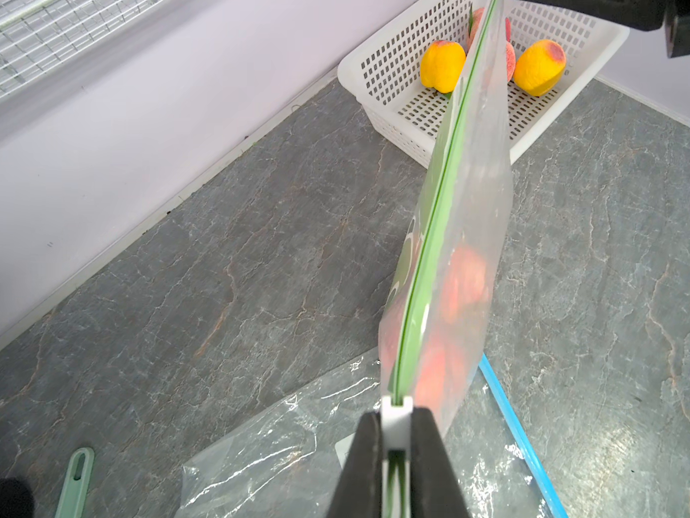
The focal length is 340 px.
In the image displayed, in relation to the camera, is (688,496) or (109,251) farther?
(109,251)

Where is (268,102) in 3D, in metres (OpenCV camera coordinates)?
(-0.126, -0.250, 0.581)

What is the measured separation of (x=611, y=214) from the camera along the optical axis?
0.416 meters

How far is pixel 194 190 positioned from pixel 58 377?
0.889ft

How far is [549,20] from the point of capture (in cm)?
47.1

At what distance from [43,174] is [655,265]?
75.9 centimetres

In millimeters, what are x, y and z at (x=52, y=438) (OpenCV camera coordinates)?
(-324, 187, 437)

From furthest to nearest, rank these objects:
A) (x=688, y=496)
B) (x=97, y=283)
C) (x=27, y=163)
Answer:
(x=97, y=283) > (x=27, y=163) > (x=688, y=496)

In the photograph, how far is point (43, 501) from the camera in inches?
16.25

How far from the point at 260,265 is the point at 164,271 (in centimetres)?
13.2

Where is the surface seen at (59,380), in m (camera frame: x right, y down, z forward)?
(-0.338, 0.134, 0.462)

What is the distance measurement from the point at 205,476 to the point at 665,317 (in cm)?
54.5

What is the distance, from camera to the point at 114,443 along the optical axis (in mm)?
421

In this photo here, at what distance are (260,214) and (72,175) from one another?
228 mm

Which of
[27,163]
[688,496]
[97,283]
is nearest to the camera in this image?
[688,496]

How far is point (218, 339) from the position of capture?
44.6cm

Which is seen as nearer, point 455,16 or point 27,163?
point 27,163

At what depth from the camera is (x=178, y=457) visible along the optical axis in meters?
0.404

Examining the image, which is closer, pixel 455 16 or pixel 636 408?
pixel 636 408

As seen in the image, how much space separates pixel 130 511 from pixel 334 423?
220 mm

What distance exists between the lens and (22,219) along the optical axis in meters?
0.463

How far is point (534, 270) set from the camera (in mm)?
407

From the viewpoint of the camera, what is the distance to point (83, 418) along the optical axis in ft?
1.440
